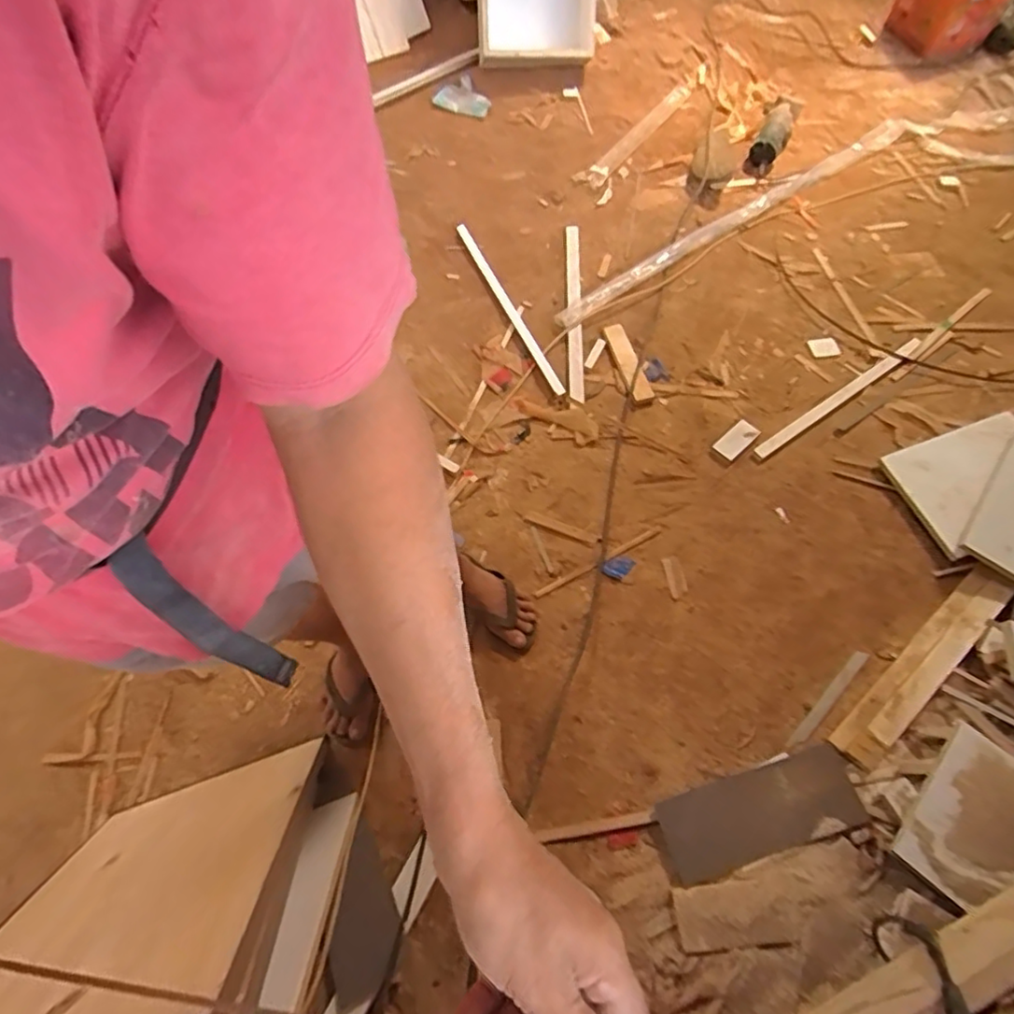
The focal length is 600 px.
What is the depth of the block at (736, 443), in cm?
128.4
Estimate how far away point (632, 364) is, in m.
1.383
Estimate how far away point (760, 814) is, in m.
0.971
